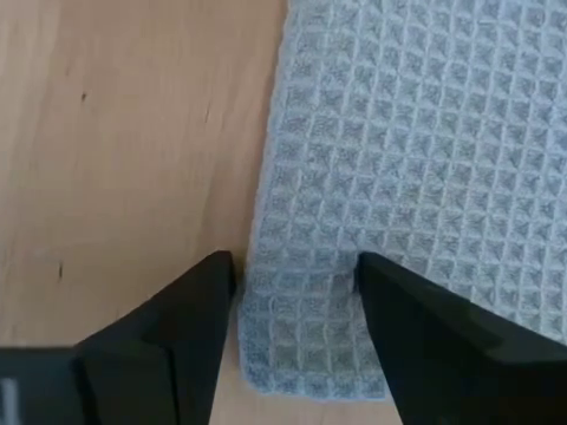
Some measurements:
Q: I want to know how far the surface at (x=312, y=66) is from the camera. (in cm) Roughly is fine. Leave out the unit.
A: 10
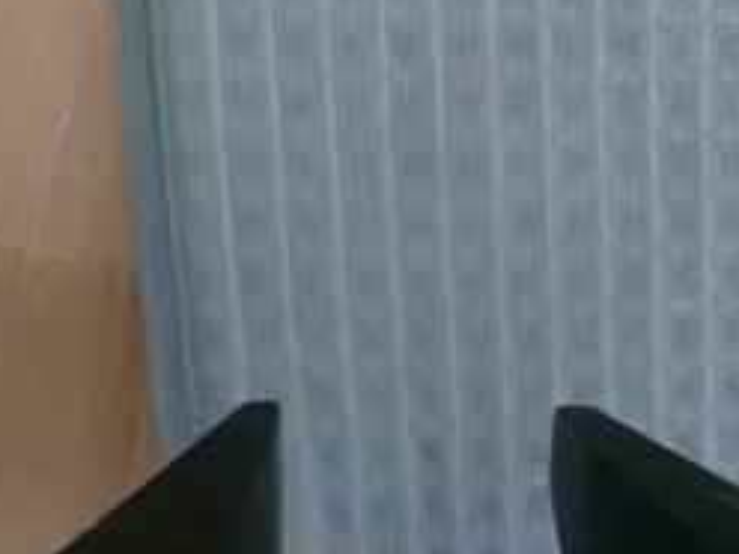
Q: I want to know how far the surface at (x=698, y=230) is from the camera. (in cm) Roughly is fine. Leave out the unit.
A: 13
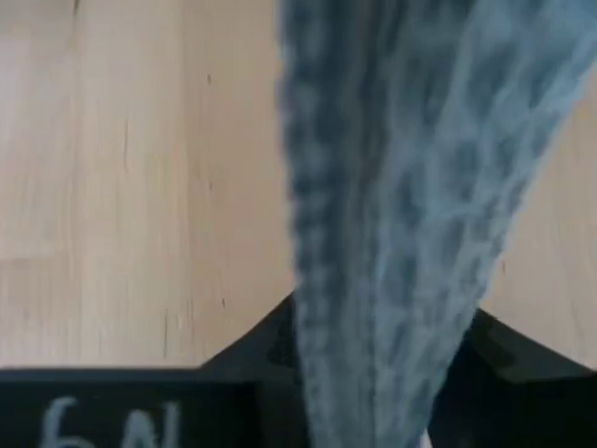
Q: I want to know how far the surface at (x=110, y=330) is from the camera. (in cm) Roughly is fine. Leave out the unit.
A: 17
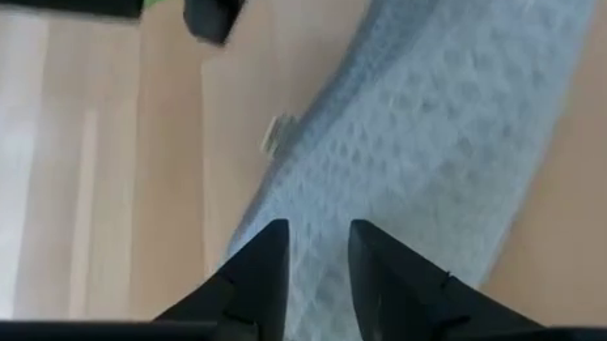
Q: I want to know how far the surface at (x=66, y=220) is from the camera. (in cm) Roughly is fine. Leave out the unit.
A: 25
